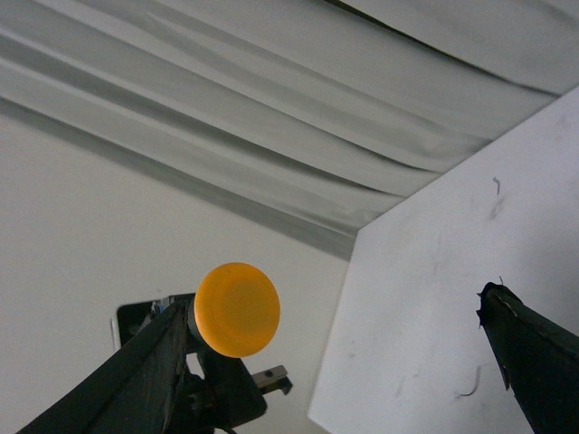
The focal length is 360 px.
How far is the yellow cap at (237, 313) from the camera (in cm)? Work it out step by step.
True span ~ 3.7 cm
Edges: (237, 263), (237, 357)
Span in pixels = 357 - 263 = 94 px
Distance = focal length * true span / span in pixels = 360 * 3.7 / 94 = 14.2 cm
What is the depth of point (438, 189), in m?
0.647
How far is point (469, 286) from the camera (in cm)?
47.5
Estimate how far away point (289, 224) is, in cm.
96.9
